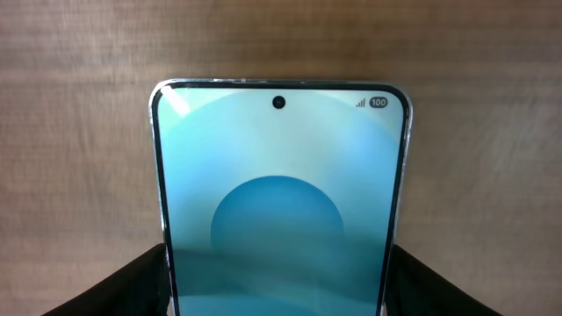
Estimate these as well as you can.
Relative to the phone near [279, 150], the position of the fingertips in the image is lower.
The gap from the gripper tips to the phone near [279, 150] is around 4.0 centimeters.
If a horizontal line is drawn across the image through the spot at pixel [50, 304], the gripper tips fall above it.
